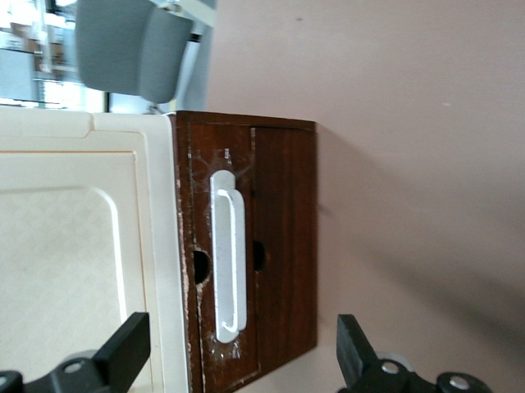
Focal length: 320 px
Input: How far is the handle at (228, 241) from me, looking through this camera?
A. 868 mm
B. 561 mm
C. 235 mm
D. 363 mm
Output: D
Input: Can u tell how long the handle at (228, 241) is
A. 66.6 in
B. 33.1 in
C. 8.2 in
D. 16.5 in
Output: C
